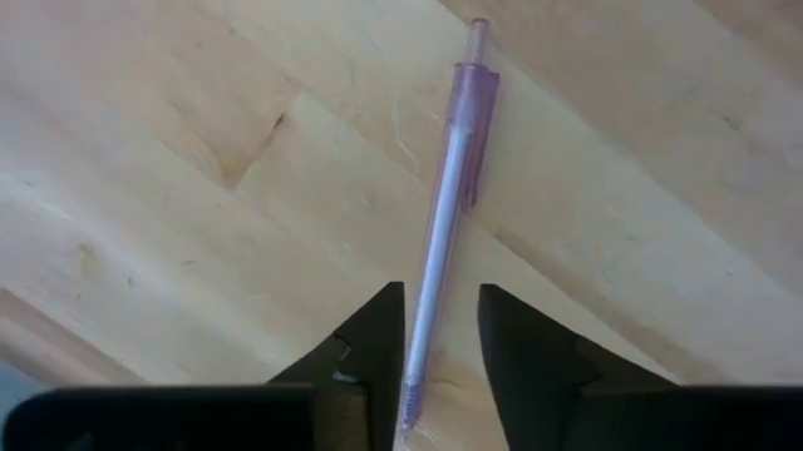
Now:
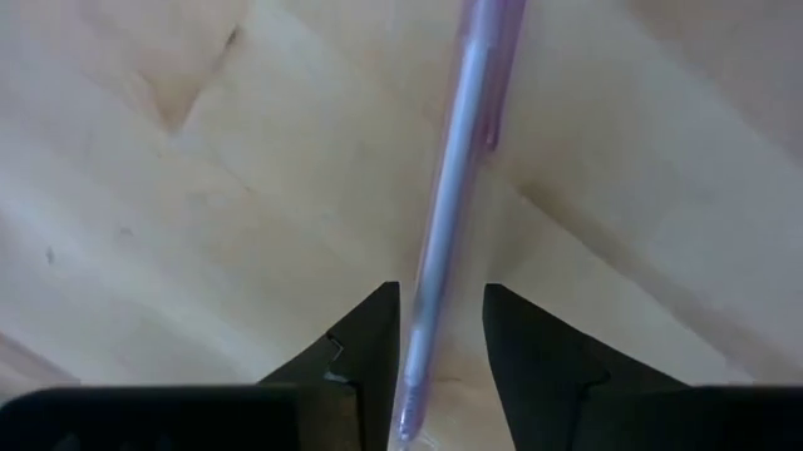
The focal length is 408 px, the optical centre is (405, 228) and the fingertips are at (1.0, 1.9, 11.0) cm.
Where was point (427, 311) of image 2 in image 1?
[425, 319]
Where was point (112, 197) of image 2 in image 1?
[180, 236]
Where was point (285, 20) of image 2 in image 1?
[319, 111]
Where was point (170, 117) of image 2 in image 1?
[229, 178]
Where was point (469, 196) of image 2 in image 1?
[457, 240]
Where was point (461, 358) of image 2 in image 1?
[451, 363]
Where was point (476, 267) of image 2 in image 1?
[463, 294]
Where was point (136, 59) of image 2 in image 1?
[205, 136]
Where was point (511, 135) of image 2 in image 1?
[487, 197]
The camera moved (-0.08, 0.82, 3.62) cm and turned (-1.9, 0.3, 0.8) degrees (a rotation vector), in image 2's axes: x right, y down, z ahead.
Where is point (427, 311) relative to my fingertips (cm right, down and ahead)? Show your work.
In image 1: (425, 319)
Lens distortion: small
Corrected for the turn = (425, 319) rotated by (1.9, -0.3, -0.8) degrees = (424, 305)
Disparity in y = 305 - 311 = -6 px, too small to triangulate
Depth ≈ 11.9 cm
Right of the camera = (x - centre x) · depth / focal length = (427 - 405) · 11.9 / 408 = 0.6 cm
Down from the camera = (y - centre y) · depth / focal length = (311 - 228) · 11.9 / 408 = 2.4 cm
Offset = (right, down, depth) - fingertips = (0.6, 2.4, 11.9) - (1.0, 1.9, 11.0) = (-0.4, 0.5, 0.9) cm
Would the fingertips close on that exact spot? maybe
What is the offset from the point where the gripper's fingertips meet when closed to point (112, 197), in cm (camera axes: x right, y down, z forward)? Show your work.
In image 1: (180, 236)
Lens distortion: small
Corrected for the turn = (180, 236) rotated by (1.9, -0.3, -0.8) degrees = (177, 226)
Disparity in x = 177 - 112 = 65 px
Pixels from centre = 177 - 405 = -228 px
Depth = (focal length · move right - pixels from centre · move ahead) / disparity = (408 · (-0.08) - (-228) · 3.62) / 65 = (-32.64 - (-825.36)) / 65 = 792.72 / 65 = 12.2 cm
Right of the camera ≈ -8.9 cm
Down from the camera ≈ -1.0 cm
Offset = (right, down, depth) - fingertips = (-8.9, -1.0, 12.2) - (1.0, 1.9, 11.0) = (-9.9, -2.9, 1.2) cm
Would the fingertips close on that exact spot? no
